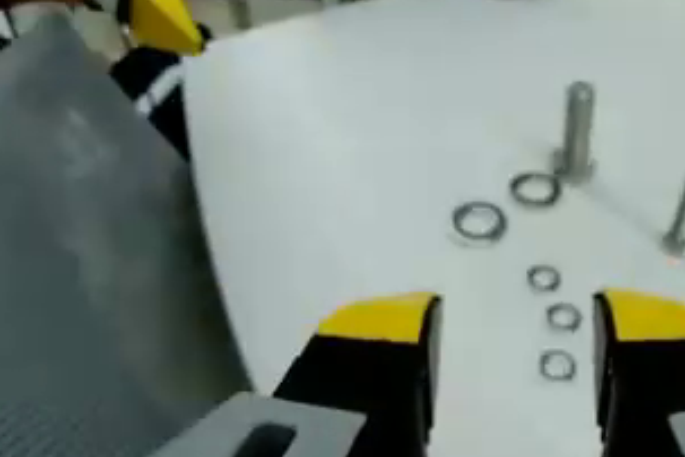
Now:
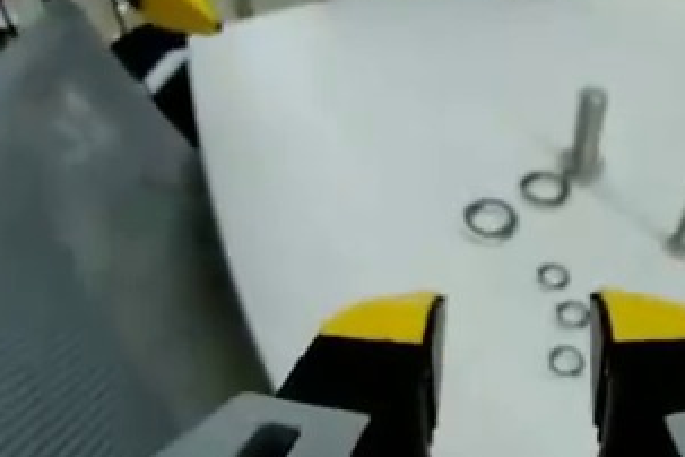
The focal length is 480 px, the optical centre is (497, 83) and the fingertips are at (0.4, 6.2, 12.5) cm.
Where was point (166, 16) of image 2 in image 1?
[157, 37]
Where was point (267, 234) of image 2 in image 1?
[258, 245]
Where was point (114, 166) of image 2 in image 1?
[112, 183]
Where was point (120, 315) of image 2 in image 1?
[117, 328]
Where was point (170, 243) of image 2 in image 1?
[165, 258]
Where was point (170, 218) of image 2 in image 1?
[164, 233]
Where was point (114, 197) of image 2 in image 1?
[112, 212]
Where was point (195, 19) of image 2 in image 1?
[182, 41]
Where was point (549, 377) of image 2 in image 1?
[541, 381]
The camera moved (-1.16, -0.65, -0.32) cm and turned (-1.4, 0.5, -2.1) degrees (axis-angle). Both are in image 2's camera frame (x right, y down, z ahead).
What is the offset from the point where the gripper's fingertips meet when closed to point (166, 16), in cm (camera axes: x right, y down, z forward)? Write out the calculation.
Same point in image 1: (157, 37)
Lens distortion: too large to triangulate
Estimated depth ≈ 16.1 cm
Right of the camera ≈ -13.6 cm
Down from the camera ≈ -2.7 cm
From the fingertips = (right, down, depth) - fingertips = (-13.6, -2.7, 16.1) - (0.4, 6.2, 12.5) = (-14.0, -8.9, 3.6) cm
Between the fingers? no
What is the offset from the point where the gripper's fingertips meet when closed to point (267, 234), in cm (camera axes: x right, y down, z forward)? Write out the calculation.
Same point in image 1: (258, 245)
Lens distortion: too large to triangulate
Estimated depth ≈ 26.7 cm
Right of the camera ≈ -14.5 cm
Down from the camera ≈ 9.5 cm
From the fingertips = (right, down, depth) - fingertips = (-14.5, 9.5, 26.7) - (0.4, 6.2, 12.5) = (-14.9, 3.3, 14.2) cm
Between the fingers? no
